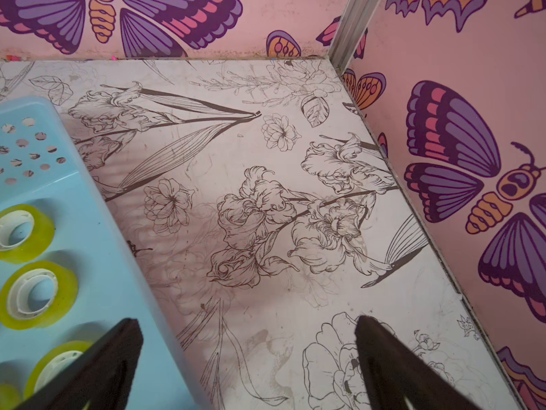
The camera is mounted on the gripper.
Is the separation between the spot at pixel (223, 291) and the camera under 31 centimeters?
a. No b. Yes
b. Yes
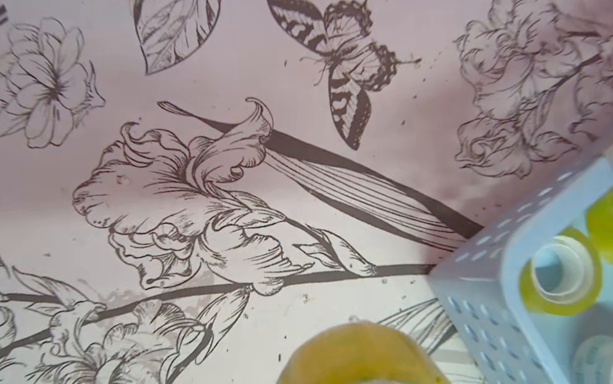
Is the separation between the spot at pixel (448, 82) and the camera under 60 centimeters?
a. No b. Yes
b. Yes
